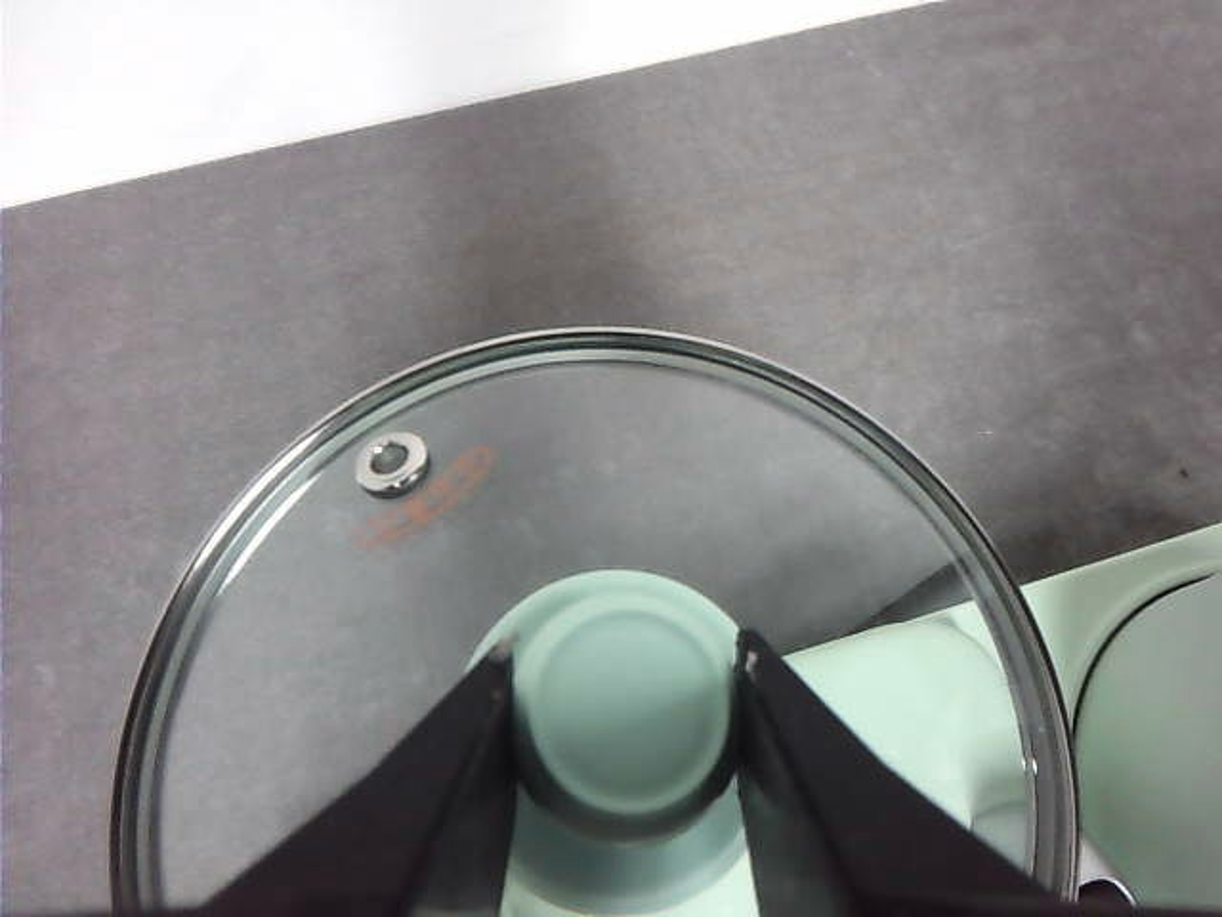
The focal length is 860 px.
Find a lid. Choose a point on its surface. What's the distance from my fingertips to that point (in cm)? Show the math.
Where the fingertips would meet: at (632, 667), depth ~ 12.3 cm
Lid: at (260, 688), depth ~ 14.4 cm
Ahead = object depth - fingertip depth = 14.4 - 12.3 = 2.1 cm
Right of the fingertips ~ -6.1 cm
Down from the fingertips ~ 0.8 cm
Straight-line distance = sqrt(ahead**2 + right**2 + down**2) = sqrt(2.1**2 + (-6.1)**2 + 0.8**2) = 6.5 cm
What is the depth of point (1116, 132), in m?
0.448
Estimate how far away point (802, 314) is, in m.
0.410
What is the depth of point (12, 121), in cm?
40.3
